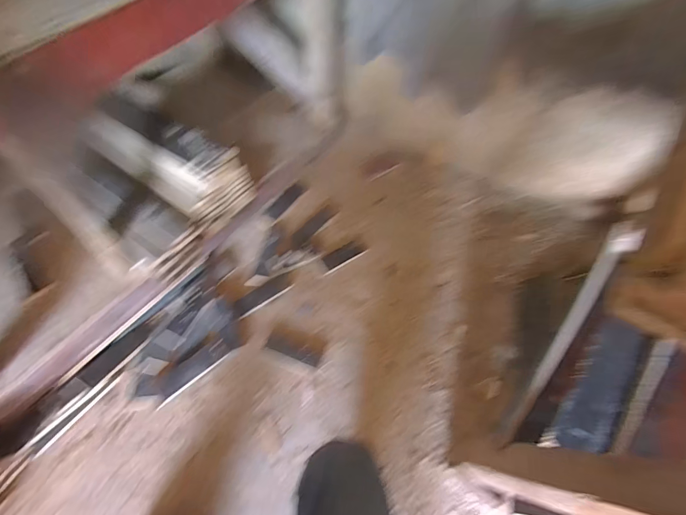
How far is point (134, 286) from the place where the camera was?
79.5 centimetres

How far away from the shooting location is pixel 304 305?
916mm

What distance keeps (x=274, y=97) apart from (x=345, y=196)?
1.190 feet

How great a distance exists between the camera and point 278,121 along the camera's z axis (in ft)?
3.418

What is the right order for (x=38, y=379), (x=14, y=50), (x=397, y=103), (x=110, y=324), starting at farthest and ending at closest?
1. (x=397, y=103)
2. (x=110, y=324)
3. (x=38, y=379)
4. (x=14, y=50)

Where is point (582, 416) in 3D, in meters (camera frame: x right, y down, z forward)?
(0.428, 0.285, 0.624)

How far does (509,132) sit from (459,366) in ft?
2.104

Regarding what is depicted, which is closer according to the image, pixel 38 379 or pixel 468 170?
pixel 38 379

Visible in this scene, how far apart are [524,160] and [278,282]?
758 millimetres

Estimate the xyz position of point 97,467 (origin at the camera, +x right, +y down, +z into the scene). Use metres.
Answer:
(-0.502, 0.430, 0.715)

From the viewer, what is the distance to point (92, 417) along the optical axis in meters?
0.763

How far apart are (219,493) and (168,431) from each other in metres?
0.174

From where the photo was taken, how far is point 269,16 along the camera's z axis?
998 mm

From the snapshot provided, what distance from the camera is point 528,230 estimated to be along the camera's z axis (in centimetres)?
103.7

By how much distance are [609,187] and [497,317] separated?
425 mm

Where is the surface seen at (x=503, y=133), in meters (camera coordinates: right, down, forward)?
(0.443, -0.342, 0.966)

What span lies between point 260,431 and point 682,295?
29.48 inches

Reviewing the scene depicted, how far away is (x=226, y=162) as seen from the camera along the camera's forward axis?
76.6cm

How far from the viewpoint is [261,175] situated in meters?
0.992

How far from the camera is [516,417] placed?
0.637 meters

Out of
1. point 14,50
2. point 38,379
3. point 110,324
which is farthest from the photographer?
point 110,324

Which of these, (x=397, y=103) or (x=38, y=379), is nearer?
(x=38, y=379)
